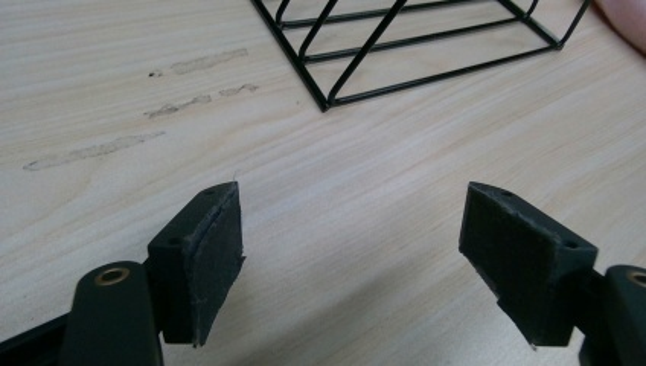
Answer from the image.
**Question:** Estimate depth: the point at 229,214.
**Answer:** About 8 cm.

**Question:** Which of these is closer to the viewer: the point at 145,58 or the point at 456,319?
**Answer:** The point at 456,319.

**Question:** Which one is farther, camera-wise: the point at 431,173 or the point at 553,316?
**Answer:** The point at 431,173.

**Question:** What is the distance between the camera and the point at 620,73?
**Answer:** About 23 cm.

